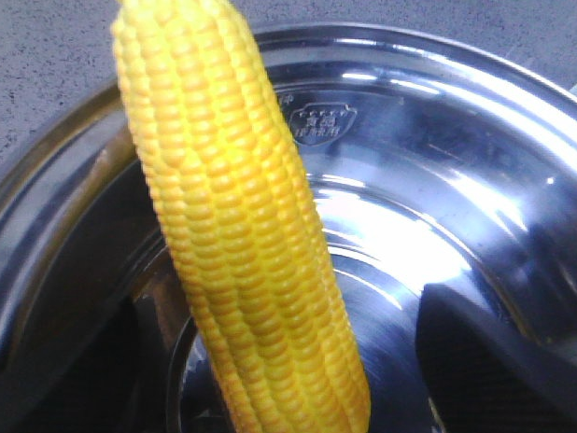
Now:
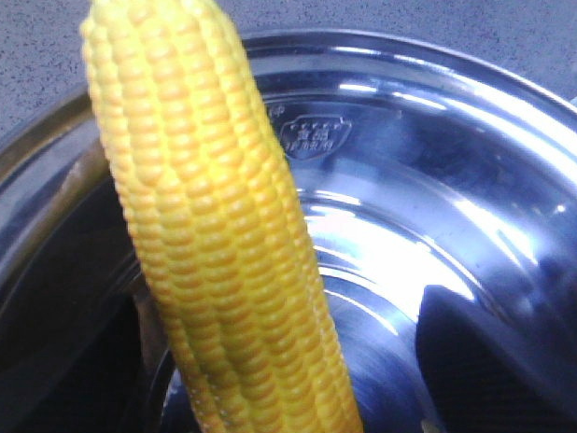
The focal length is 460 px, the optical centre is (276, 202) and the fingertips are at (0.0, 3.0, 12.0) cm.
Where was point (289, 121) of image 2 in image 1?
[298, 109]
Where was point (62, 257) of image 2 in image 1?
[93, 234]
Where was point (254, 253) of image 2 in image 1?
[267, 226]
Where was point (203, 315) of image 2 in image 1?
[223, 281]
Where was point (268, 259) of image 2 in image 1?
[279, 232]
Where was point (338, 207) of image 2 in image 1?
[344, 190]
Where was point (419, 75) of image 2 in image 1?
[420, 64]
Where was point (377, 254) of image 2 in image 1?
[383, 234]
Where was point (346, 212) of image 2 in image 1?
[352, 194]
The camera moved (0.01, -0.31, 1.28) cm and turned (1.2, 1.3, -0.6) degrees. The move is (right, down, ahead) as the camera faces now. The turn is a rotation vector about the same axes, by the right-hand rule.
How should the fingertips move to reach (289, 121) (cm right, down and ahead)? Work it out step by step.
Match in image 1: (298, 109)
Lens distortion: small
Without the rotation = (298, 109) rotated by (-1.2, -1.3, 0.6) degrees = (288, 119)
Parallax in y = 119 − 121 = -2 px, too small to triangulate
Depth by eye ≈ 16.6 cm
Right of the camera = (x − centre x) × depth / focal length = (289 − 276) × 16.6 / 460 = 0.5 cm
Down from the camera = (y − centre y) × depth / focal length = (121 − 202) × 16.6 / 460 = -2.9 cm
From the fingertips = (right, down, depth) − fingertips = (0.5, -2.9, 16.6) − (0.0, 3.0, 12.0) = (0.5, -5.9, 4.6) cm
Between the fingers? no
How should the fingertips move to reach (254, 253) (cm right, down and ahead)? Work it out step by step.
Match in image 1: (267, 226)
Lens distortion: small
Without the rotation = (267, 226) rotated by (-1.2, -1.3, 0.6) degrees = (256, 236)
Parallax in y = 236 − 253 = -17 px
Pixels from centre = 236 − 202 = 34 px
Depth = (focal length × move down − pixels from centre × move ahead) / parallax = (460 × (-0.31) − 34 × 1.28) / (-17) = (-142.6 − 43.52) / (-17) = -186.12 / (-17) = 10.9 cm
Right of the camera = (x − centre x) × depth / focal length = (254 − 276) × 10.9 / 460 = -0.5 cm
Down from the camera = (y − centre y) × depth / focal length = (253 − 202) × 10.9 / 460 = 1.2 cm
From the fingertips = (right, down, depth) − fingertips = (-0.5, 1.2, 10.9) − (0.0, 3.0, 12.0) = (-0.5, -1.8, -1.1) cm
Between the fingers? no
